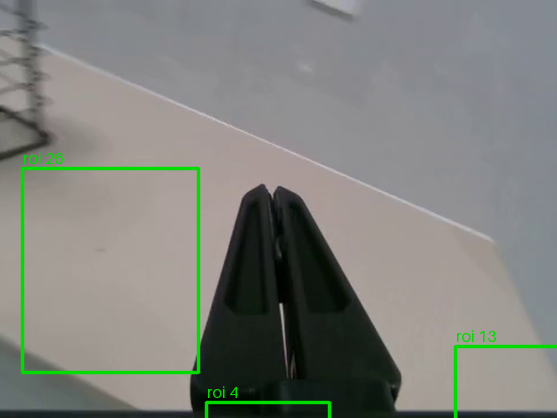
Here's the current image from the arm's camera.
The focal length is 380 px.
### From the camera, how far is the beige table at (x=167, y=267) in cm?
43 centimetres

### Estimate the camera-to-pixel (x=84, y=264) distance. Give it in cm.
39 centimetres

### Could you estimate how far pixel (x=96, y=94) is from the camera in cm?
65 centimetres

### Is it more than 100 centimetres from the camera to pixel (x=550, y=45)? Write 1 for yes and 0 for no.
0

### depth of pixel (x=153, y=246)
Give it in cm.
44 centimetres

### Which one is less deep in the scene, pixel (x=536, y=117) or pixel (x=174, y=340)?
pixel (x=174, y=340)

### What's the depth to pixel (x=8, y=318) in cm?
32 centimetres

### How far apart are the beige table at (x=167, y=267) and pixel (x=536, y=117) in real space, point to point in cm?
71 centimetres

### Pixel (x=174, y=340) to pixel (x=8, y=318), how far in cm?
15 centimetres

